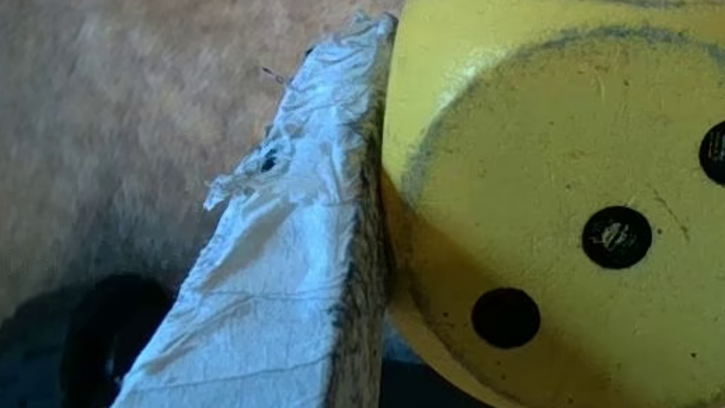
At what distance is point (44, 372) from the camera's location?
0.52 m

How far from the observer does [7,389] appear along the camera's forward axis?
52.9 centimetres

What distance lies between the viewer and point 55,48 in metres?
0.52

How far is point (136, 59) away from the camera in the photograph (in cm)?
51.6

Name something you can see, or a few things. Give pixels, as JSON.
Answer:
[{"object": "yellow die", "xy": [614, 184]}]

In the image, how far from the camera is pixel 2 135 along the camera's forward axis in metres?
0.56

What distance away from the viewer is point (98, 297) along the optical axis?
55.7 cm

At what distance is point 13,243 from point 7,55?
136 mm

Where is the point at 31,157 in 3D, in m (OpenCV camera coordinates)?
(-0.189, -0.029, 0.566)

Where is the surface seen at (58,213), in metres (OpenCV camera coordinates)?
(-0.181, 0.004, 0.591)

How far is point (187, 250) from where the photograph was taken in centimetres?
59.6

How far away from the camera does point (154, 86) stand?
1.722 feet
